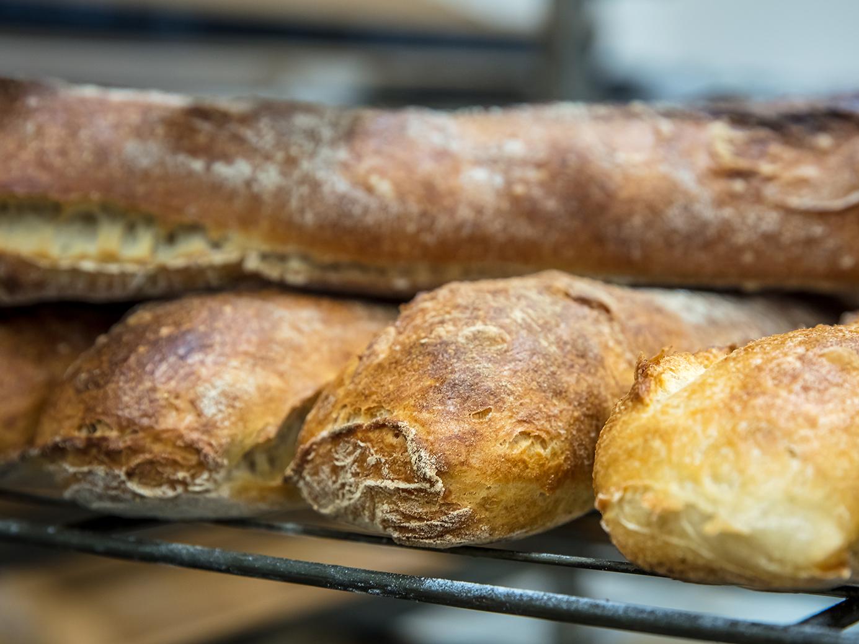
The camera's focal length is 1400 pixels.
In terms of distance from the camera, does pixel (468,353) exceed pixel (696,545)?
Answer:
yes
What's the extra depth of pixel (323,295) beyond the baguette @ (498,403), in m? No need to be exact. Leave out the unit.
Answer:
0.10
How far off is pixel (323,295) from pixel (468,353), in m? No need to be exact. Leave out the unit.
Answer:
0.10
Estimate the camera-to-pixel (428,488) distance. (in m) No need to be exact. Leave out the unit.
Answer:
0.32
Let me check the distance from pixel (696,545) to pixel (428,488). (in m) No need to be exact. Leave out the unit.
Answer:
0.07
